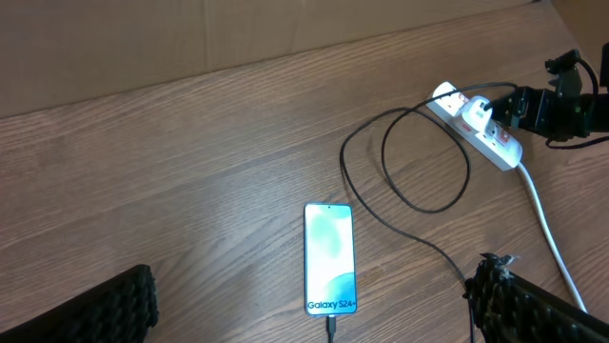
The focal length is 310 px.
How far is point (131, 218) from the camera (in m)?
0.414
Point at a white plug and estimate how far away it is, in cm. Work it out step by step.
Position in the image: (461, 112)
Edge pixels: (448, 96), (521, 157)
Apparent size = sqrt((521 - 448)^2 + (157 - 96)^2) = 95 px
Real size ≈ 18.1 cm
Distance from the camera = focal length * real size / apparent size = 310 * 18.1 / 95 = 59.1 cm
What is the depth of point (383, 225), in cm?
50.1
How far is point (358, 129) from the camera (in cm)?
54.0
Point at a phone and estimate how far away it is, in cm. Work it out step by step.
Position in the image: (330, 292)
Edge pixels: (328, 204), (331, 314)
Apparent size = sqrt((331 - 328)^2 + (314 - 204)^2) = 110 px
Real size ≈ 15.6 cm
Distance from the camera = focal length * real size / apparent size = 310 * 15.6 / 110 = 44.0 cm
